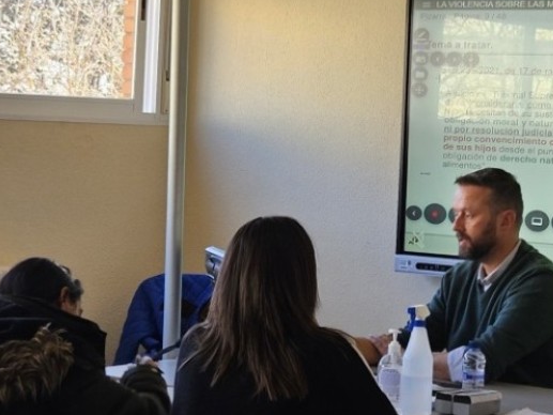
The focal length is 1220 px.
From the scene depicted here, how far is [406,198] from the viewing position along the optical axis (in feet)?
16.7

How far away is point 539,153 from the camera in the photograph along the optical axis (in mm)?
4796

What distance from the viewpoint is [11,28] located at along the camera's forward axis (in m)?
5.24

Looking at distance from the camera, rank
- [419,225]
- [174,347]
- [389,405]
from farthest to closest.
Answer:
[419,225]
[174,347]
[389,405]

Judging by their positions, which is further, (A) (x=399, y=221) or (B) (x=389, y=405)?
(A) (x=399, y=221)

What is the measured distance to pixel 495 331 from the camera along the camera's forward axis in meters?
3.45

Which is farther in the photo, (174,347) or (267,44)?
(267,44)

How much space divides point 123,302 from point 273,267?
3335 millimetres

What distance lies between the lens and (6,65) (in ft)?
17.2

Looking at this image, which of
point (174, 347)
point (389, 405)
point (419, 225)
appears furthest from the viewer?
point (419, 225)

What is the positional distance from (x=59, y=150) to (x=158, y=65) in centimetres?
67

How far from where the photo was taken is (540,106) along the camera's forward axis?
479 cm

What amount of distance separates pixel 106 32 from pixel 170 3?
1.15 feet

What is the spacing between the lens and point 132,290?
18.6 ft

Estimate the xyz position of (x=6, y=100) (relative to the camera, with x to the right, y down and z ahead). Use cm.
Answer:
(-113, -45, 520)

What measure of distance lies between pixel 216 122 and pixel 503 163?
58.6 inches

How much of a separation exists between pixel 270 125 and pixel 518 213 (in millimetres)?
1970

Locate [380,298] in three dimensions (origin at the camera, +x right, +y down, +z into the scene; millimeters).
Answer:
(448, 396, 5257)

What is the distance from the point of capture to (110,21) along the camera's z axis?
558 cm

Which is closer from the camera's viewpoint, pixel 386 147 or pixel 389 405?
pixel 389 405

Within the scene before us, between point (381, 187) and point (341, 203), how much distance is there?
0.71 ft

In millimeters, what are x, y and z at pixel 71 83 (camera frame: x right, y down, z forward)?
(-909, -548, 5456)

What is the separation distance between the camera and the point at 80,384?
2728 millimetres
